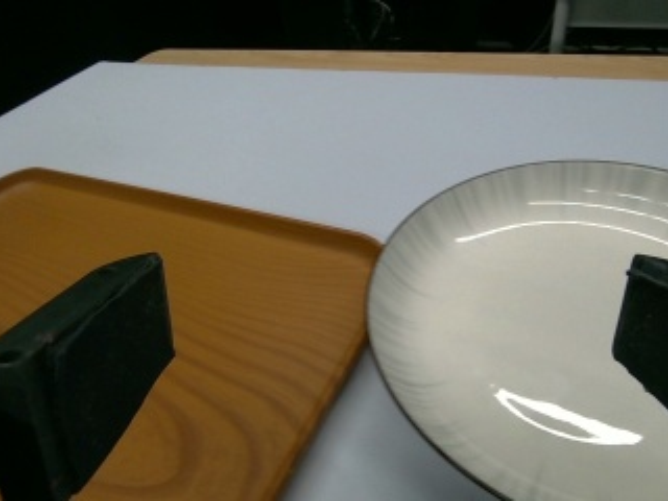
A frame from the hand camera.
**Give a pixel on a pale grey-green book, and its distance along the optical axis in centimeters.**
Pale grey-green book not found.

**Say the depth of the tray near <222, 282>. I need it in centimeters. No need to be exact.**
26

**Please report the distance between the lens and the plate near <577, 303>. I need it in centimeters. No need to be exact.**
21

